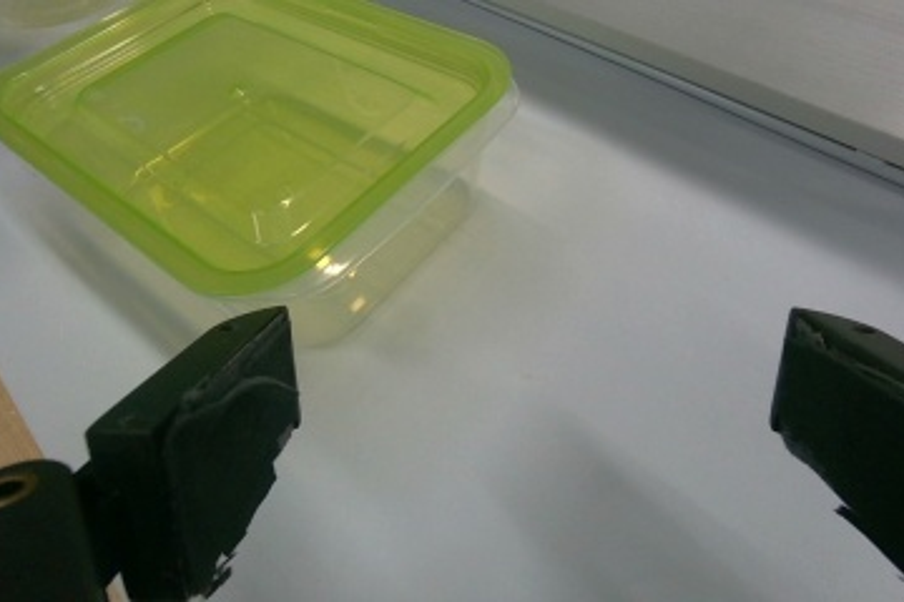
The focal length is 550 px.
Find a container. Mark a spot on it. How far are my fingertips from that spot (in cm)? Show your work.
Where the fingertips would meet: at (529, 332), depth ≈ 11.2 cm
Container: at (262, 131), depth ≈ 22.1 cm
Forward = object depth - fingertip depth = 22.1 - 11.2 = 10.9 cm
Right of the fingertips ≈ -10.0 cm
Down from the fingertips ≈ -7.5 cm
Total distance = √(forward² + right² + down²) = √(10.9² + (-10.0)² + (-7.5)²) = 16.6 cm
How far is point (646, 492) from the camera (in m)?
0.138
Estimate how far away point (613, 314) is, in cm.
16.8
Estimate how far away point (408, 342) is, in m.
0.169
